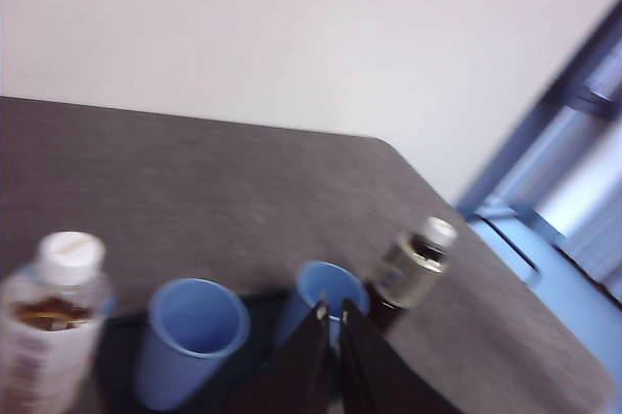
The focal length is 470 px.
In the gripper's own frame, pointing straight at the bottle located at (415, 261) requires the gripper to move down.
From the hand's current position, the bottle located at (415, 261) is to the right.
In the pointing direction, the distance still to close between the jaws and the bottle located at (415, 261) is 38.1 cm.
